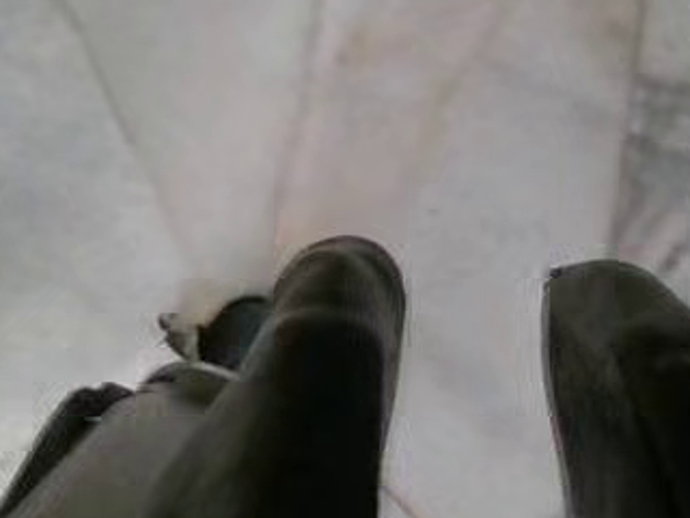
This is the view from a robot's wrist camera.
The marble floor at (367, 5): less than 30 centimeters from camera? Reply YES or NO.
NO

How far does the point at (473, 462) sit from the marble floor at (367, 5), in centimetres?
about 35 centimeters

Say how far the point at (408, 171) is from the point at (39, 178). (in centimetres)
about 26 centimeters

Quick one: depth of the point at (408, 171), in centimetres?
about 63 centimeters

